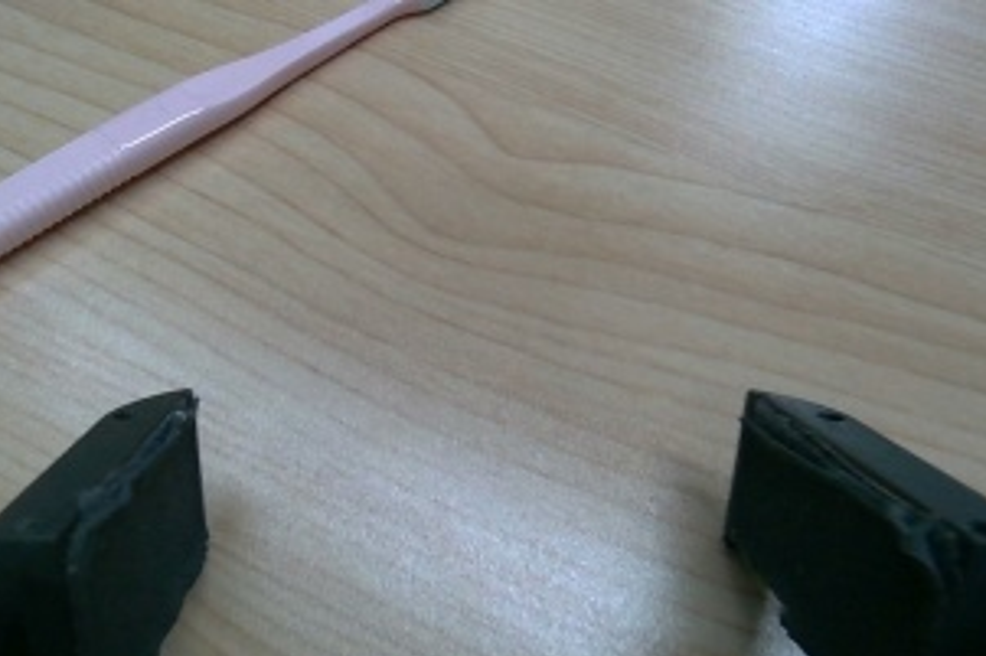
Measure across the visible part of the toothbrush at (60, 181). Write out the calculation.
True size ≈ 1.2 cm
Endpoints: (45, 155), (78, 212)
Apparent size = √((78 - 45)² + (212 - 155)²) = 66 px
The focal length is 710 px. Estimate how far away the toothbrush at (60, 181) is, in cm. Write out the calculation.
Distance from the camera = focal length · true size / apparent size = 710 · 1.2 / 66 = 12.9 cm
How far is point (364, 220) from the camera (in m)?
0.13
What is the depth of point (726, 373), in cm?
11.8
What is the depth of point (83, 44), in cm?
15.8
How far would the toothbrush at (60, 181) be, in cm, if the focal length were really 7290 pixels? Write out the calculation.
Distance from the camera = focal length · true size / apparent size = 7290 · 1.2 / 66 = 132.5 cm
